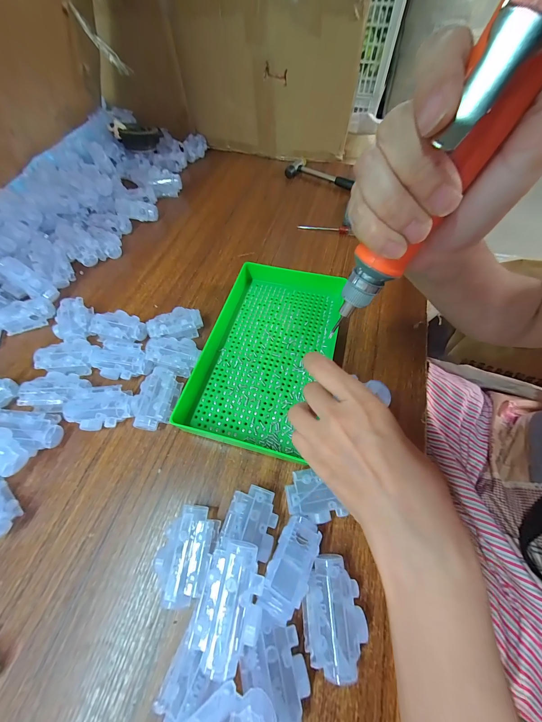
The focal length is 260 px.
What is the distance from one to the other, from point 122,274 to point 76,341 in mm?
147

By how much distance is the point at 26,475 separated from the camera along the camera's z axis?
0.267 m

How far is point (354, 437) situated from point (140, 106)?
792mm

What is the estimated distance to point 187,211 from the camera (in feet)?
1.654

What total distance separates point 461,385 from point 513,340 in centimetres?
13.9

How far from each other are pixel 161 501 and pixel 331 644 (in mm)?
180

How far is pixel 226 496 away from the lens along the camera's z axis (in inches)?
10.10

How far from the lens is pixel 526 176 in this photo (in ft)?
0.396

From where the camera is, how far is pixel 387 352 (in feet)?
1.097

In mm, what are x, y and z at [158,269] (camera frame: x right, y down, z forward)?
(-185, -151, 421)

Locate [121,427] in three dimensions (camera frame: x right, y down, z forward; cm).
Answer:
(-17.0, 7.6, 29.2)

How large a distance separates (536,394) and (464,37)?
0.500 m

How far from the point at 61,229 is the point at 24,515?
400 millimetres

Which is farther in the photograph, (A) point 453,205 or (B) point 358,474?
(B) point 358,474

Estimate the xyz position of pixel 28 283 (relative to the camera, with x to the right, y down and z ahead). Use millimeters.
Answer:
(-337, -108, 355)

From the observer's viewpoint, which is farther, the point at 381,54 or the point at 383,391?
the point at 381,54

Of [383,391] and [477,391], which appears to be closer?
[383,391]

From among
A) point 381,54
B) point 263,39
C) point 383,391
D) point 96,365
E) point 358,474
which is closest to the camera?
point 358,474

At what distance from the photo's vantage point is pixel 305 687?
0.594 feet

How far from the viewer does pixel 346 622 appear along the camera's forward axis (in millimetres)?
192

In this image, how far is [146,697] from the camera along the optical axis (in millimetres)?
189

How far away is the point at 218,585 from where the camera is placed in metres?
0.180

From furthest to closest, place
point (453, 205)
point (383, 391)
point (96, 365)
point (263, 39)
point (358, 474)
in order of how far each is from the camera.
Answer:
point (263, 39) > point (96, 365) > point (383, 391) > point (358, 474) > point (453, 205)
